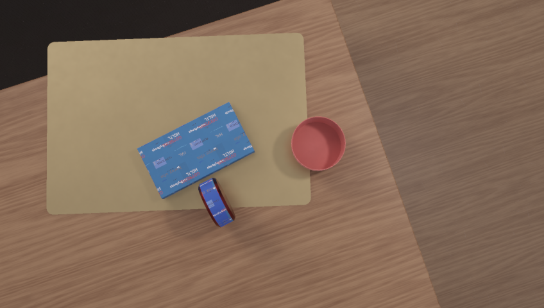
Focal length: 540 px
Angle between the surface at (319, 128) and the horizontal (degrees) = 0
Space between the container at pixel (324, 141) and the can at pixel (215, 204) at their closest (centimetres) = 14.3
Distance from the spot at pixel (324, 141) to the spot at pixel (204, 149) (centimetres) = 22.3
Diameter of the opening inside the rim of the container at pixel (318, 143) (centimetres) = 9.5
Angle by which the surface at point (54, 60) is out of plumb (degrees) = 90
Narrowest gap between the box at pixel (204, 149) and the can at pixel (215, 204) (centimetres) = 1.5
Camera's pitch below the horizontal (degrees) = 84
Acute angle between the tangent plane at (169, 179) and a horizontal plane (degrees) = 0
